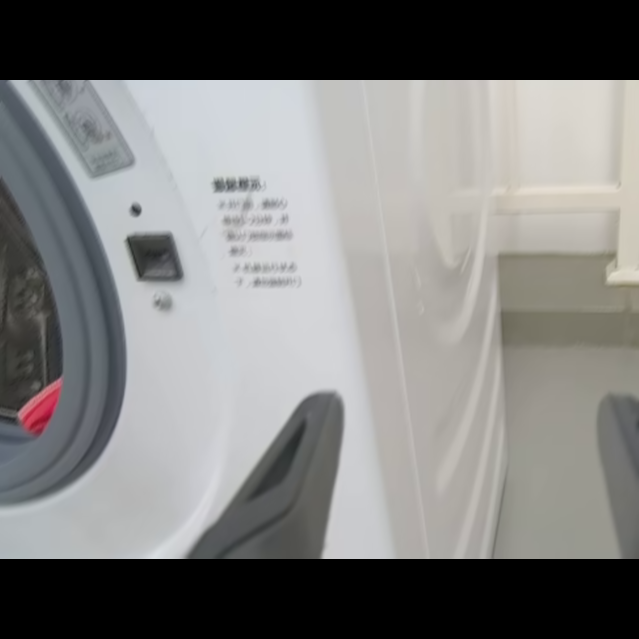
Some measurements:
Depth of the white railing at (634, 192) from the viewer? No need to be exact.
1.11 m
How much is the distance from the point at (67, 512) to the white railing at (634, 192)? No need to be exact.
1.05 m
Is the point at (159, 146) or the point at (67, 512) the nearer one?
the point at (159, 146)
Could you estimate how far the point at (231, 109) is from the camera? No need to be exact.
0.27 m
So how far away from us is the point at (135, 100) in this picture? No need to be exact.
0.28 m
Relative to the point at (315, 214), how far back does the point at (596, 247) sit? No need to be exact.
1.01 m
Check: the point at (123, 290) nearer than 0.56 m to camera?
yes
